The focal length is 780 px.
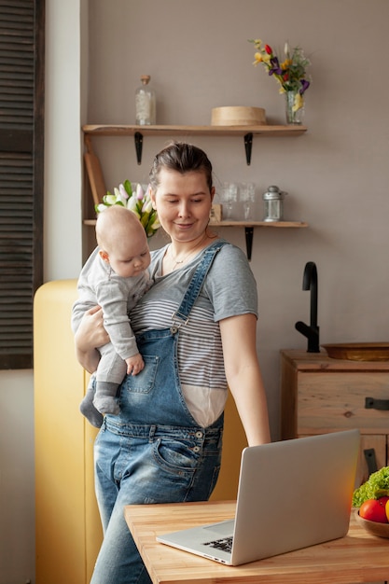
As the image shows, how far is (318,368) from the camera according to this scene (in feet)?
10.6

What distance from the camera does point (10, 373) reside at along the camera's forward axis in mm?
3449

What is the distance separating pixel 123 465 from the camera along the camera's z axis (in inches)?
69.2

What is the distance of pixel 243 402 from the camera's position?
1676mm

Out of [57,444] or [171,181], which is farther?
[57,444]

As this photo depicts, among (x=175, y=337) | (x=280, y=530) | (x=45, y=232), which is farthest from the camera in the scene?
(x=45, y=232)

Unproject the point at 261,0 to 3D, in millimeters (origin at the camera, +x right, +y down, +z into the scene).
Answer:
(316, -1370, 3689)

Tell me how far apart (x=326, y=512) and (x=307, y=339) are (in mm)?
2304

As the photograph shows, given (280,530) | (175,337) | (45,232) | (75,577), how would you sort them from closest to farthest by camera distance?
(280,530), (175,337), (75,577), (45,232)

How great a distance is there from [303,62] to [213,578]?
109 inches

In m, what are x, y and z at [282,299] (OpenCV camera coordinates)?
(0.42, 0.04, 3.76)

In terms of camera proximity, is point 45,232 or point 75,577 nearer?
point 75,577

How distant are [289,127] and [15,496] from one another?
6.78 feet

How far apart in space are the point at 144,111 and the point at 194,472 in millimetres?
2198

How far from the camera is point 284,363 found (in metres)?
3.63

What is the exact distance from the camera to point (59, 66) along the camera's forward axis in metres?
3.39

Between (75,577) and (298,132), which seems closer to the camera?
(75,577)

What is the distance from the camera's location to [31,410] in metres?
3.49

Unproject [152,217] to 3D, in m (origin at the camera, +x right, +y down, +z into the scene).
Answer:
(-0.15, -0.26, 2.79)

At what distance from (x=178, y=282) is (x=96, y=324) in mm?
255

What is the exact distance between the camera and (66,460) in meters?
2.94

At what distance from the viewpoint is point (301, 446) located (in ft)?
4.47

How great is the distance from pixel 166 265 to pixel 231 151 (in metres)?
1.90
